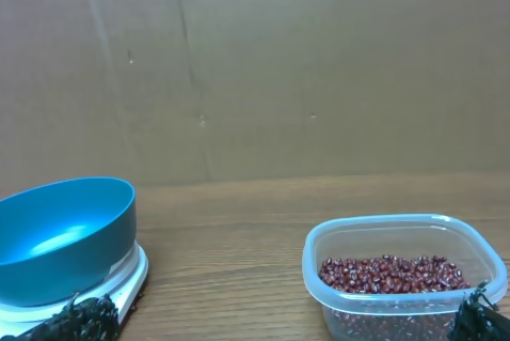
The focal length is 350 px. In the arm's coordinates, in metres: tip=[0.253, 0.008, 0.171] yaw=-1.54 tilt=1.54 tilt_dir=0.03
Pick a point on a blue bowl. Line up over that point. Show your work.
Blue bowl: at (24, 266)
Going straight down, the gripper lands: below the picture
Error right in the picture ≈ -0.218 m
Error up in the picture ≈ 0.147 m
Picture right, in the arm's axes = (cos(yaw), sin(yaw)) = (cos(-1.54), sin(-1.54)) = (0.031, -1.000)
Picture up, in the arm's axes = (-sin(yaw), cos(yaw)) = (1.000, 0.031)
Move = error right * picture right + error up * picture up = -0.218 * (0.031, -1.000) + 0.147 * (1.000, 0.031) = (0.140, 0.223) m
Target = tip + move = (0.253, 0.008) + (0.140, 0.223) = (0.393, 0.231) m
Distance to move = sqrt(0.140^2 + 0.223^2) = 0.263 m
Lined up already (within 0.02 m)? 0.263 >= 0.02, so no
